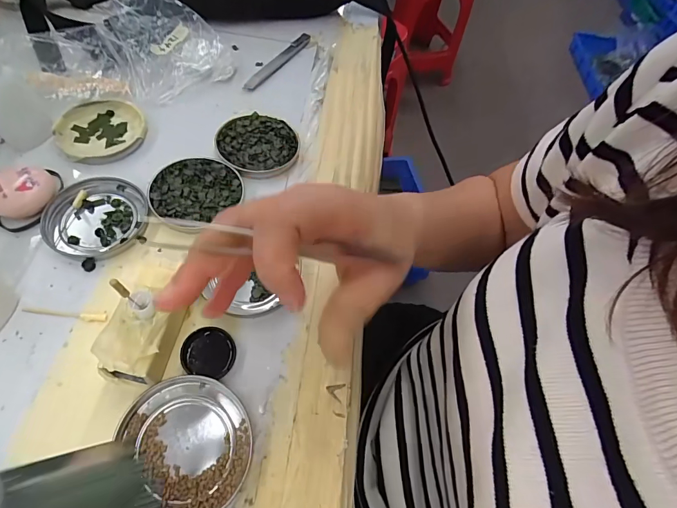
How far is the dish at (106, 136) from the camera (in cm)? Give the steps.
Edge pixels: (53, 130), (147, 130)
True span across the line of sight ≈ 8.9 cm
Span in the image = 147 - 53 = 94 px
Focal length ≈ 380 px
Distance = focal length × true span / span in the image = 380 × 8.9 / 94 = 36.0 cm
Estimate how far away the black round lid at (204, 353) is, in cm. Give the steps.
Edge pixels: (179, 354), (236, 354)
True span across the line of sight ≈ 3.9 cm
Span in the image = 236 - 179 = 57 px
Distance = focal length × true span / span in the image = 380 × 3.9 / 57 = 26.0 cm
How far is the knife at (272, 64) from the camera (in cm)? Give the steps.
Edge pixels: (244, 90), (309, 36)
True span across the line of sight ≈ 10.1 cm
Span in the image = √((309 - 244)² + (90 - 36)²) = 85 px
Distance = focal length × true span / span in the image = 380 × 10.1 / 85 = 45.2 cm
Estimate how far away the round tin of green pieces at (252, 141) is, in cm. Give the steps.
Edge pixels: (214, 144), (299, 144)
True span across the line of sight ≈ 8.1 cm
Span in the image = 299 - 214 = 85 px
Distance = focal length × true span / span in the image = 380 × 8.1 / 85 = 36.2 cm
